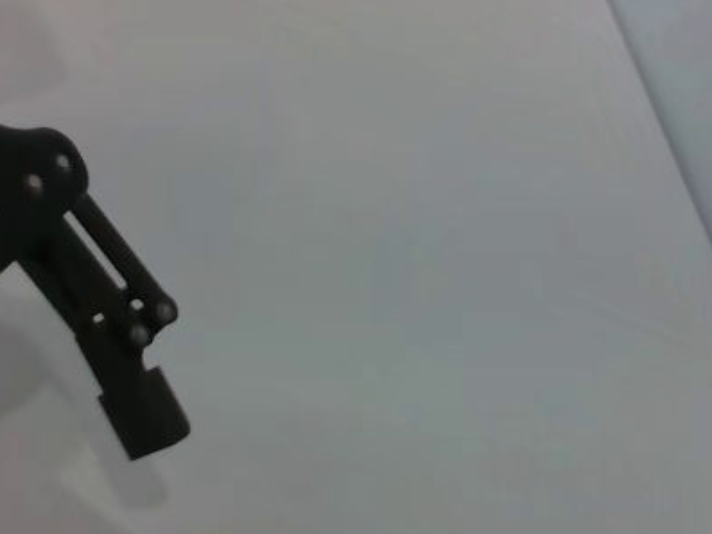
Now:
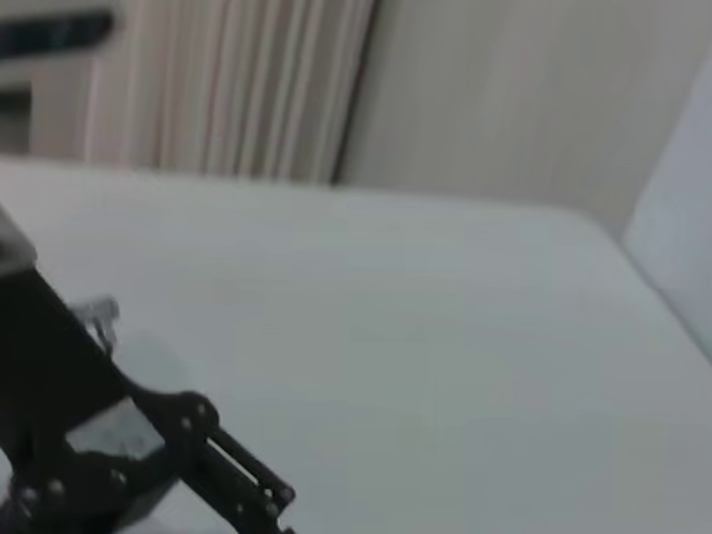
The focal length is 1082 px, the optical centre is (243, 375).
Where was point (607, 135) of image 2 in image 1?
out of view
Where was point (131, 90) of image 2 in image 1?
out of view
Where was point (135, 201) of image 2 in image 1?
out of view
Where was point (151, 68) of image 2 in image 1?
out of view
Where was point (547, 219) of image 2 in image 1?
out of view
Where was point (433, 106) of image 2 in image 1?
out of view
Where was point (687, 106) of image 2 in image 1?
out of view
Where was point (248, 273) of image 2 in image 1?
out of view
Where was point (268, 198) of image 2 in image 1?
out of view
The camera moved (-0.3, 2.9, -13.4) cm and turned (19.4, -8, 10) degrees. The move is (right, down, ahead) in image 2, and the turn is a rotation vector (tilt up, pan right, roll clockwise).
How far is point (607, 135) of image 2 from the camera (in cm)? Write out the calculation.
Same point in image 1: out of view, so can't triangulate
Depth ≈ 89.3 cm
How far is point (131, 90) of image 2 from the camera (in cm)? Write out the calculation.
Same point in image 1: out of view, so can't triangulate
Depth ≈ 158.5 cm
